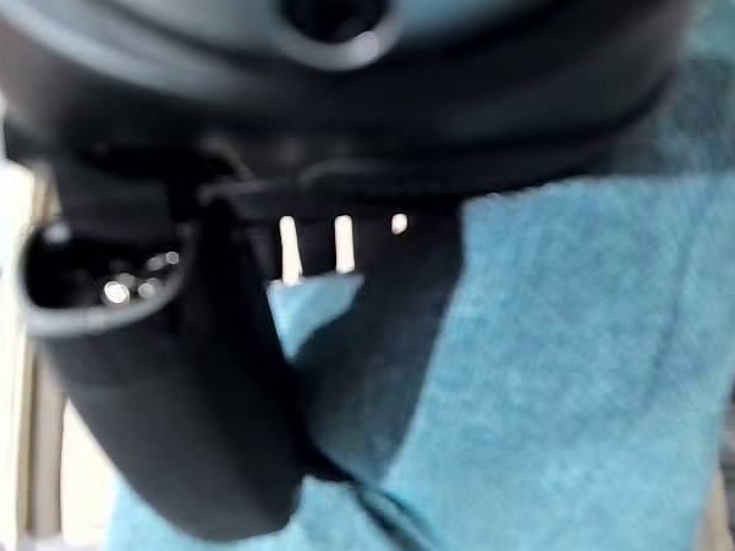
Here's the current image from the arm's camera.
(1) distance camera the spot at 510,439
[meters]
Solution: 0.072
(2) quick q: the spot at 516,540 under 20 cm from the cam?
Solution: Yes.
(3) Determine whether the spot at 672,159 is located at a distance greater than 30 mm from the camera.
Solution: Yes.
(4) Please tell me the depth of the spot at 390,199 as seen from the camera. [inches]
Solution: 2.6
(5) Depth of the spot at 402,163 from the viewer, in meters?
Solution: 0.058
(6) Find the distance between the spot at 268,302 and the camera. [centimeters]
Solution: 7.2
